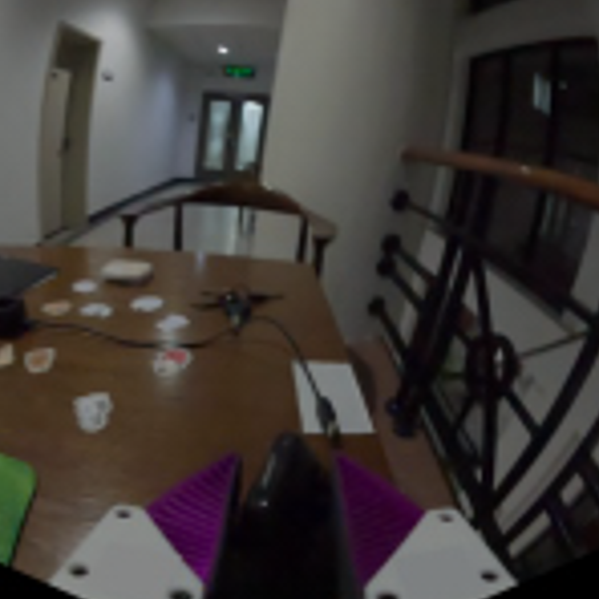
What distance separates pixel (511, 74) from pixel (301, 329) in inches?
213.2 inches
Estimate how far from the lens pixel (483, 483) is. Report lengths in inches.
24.7 inches
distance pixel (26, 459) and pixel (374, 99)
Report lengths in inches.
56.2 inches
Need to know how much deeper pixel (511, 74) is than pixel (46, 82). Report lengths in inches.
65.1 inches
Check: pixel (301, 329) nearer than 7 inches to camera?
no
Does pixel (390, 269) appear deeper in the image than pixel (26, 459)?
yes
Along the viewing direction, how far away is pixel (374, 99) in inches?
46.6 inches
